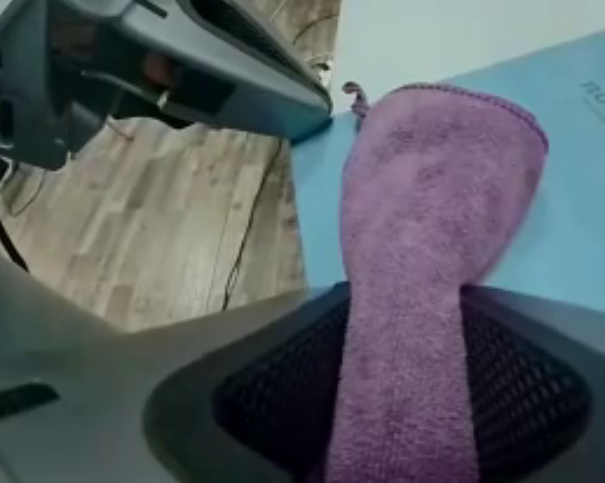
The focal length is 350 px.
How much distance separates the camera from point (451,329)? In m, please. approximately 0.096m
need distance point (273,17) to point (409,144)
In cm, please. approximately 238.6cm
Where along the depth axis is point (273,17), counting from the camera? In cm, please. approximately 203.9cm
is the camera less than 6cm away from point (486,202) no
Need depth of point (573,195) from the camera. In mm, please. approximately 117mm
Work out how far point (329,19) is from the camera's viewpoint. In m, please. approximately 1.806m
